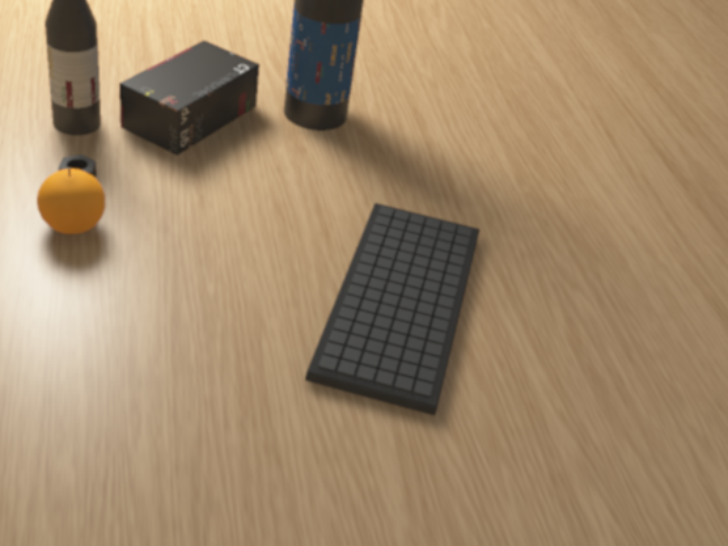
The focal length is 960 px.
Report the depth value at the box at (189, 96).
1182 mm.
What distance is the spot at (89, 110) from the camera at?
1187 mm.
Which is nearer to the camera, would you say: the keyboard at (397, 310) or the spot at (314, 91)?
The keyboard at (397, 310).
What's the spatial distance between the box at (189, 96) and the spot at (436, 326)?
441 mm.
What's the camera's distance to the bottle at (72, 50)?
1125 mm.
